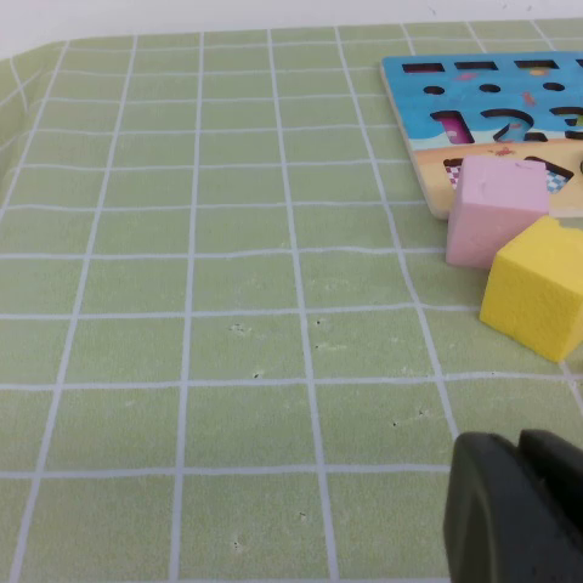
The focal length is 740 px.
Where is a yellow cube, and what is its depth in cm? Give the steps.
Location: (548, 290)
Opposite edges: (522, 343), (578, 230)
Span in pixels = √((578 - 522)² + (343 - 230)²) = 126 px
Real span ≈ 5.0 cm
Distance = focal length × real span / span in pixels = 740 × 5.0 / 126 = 29.4 cm
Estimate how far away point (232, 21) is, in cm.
56.9
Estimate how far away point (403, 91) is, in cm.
46.7
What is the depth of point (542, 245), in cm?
28.9
